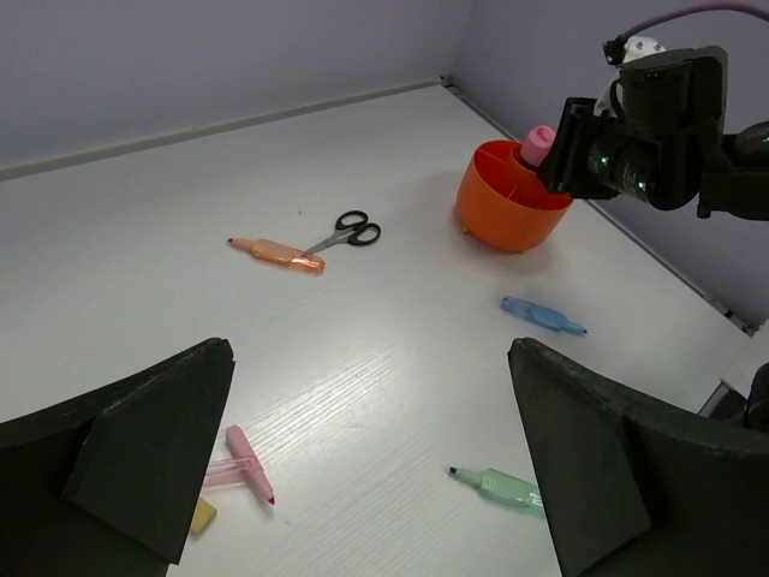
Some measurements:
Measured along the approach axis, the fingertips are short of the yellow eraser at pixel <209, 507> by 22 mm.
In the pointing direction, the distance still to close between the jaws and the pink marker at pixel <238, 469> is 55 mm.
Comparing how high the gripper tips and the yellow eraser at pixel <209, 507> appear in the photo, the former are higher.
